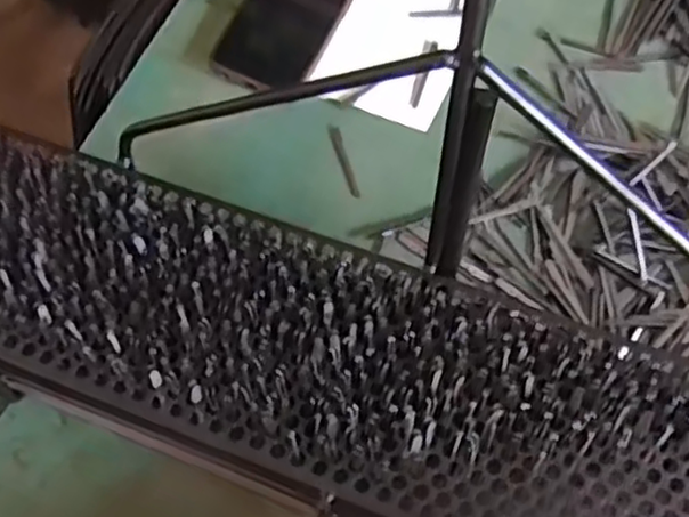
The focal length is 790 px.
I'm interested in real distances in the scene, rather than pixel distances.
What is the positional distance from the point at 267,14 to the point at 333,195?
0.573ft

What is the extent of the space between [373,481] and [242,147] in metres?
0.298

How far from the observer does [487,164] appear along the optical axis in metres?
0.581

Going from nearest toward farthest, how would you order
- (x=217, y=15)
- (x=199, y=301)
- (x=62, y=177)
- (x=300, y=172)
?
(x=199, y=301)
(x=62, y=177)
(x=300, y=172)
(x=217, y=15)

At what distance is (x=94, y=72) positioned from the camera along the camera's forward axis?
63.8 cm

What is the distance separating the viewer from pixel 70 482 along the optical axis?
1.553 feet

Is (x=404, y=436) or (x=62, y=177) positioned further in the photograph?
(x=62, y=177)

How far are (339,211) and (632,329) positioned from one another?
0.213 m

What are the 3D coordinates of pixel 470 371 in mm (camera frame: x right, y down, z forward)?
(66, 59, 412)

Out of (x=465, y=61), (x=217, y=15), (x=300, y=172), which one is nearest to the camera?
(x=465, y=61)

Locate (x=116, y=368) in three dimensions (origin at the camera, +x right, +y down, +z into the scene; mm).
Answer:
(-124, 60, 429)

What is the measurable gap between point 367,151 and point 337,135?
0.096 ft

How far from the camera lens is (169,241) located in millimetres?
461

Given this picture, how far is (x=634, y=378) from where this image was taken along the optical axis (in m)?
0.408

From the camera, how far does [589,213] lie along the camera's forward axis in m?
0.555

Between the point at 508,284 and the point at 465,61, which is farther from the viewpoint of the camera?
the point at 508,284

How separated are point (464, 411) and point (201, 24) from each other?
420 millimetres

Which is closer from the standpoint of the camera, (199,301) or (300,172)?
(199,301)

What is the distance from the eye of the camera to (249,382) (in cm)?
41.6

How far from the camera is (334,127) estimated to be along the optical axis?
1.989ft

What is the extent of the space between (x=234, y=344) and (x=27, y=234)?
0.477 feet

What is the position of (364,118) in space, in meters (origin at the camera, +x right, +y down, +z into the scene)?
(0.015, -0.107, 0.609)

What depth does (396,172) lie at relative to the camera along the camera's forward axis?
57.7cm
